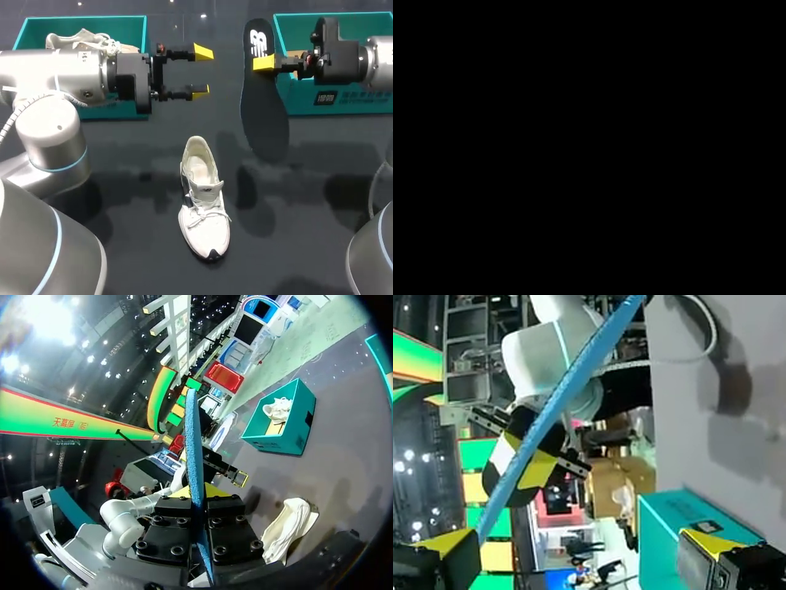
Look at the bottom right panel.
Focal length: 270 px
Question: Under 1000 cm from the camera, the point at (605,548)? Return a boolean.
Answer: True

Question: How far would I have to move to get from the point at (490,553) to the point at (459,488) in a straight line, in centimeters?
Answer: 191.6 cm.

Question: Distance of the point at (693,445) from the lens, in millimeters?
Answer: 671 mm.

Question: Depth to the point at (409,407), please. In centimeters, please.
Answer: 486.9 cm.

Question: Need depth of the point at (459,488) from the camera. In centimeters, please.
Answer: 666.8 cm.

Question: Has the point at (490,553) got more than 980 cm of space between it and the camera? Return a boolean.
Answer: False

